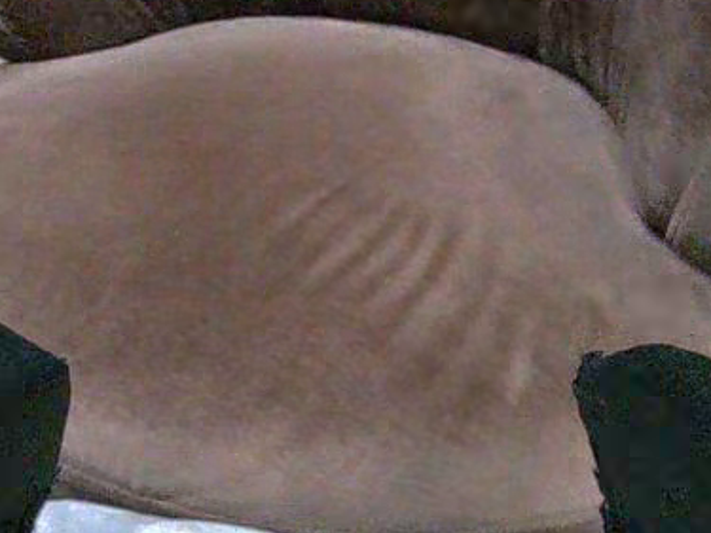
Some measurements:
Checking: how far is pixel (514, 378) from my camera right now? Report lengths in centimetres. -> 40.0
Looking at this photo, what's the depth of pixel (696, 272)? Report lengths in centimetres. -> 46.3
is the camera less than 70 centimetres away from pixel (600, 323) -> yes
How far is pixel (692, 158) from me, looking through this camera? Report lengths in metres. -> 0.438
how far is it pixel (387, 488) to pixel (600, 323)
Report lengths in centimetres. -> 15.0
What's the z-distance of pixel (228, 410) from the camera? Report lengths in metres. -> 0.390
